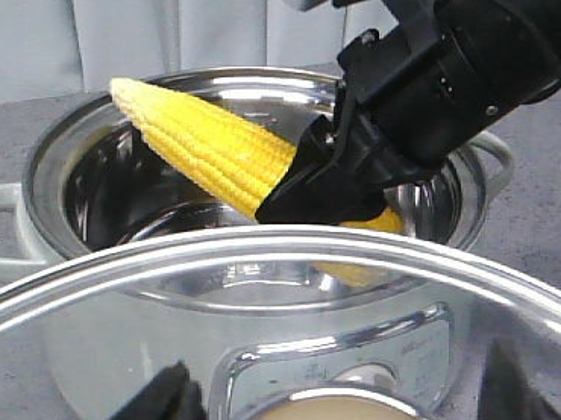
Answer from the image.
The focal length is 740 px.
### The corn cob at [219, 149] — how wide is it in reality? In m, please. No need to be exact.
approximately 0.04m

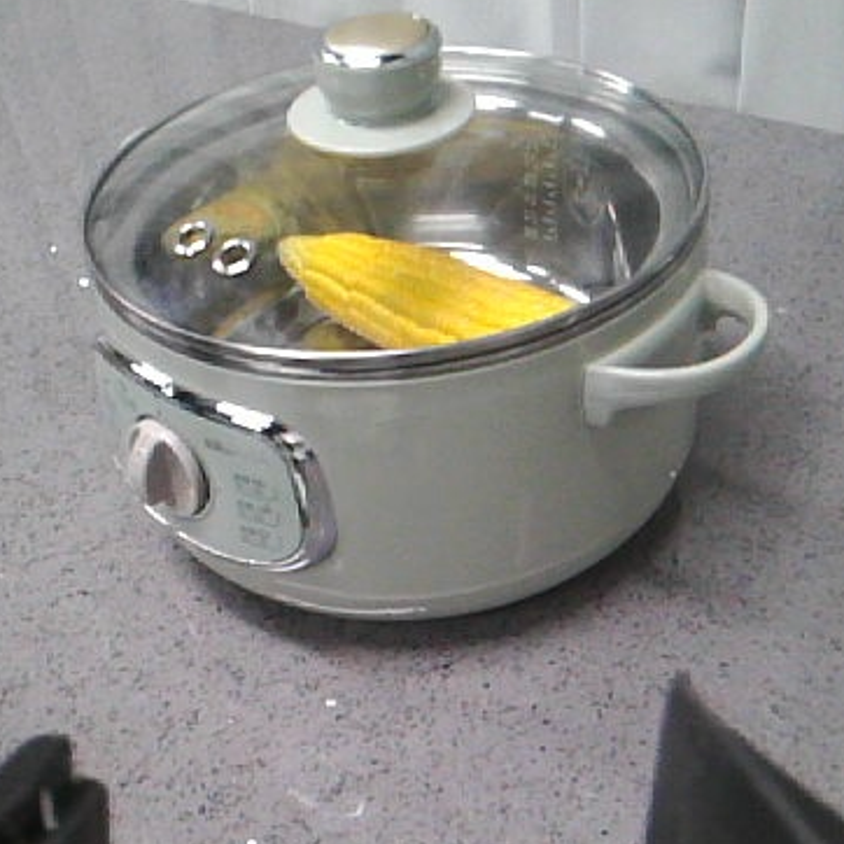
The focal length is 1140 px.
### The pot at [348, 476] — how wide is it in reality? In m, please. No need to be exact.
approximately 0.24m

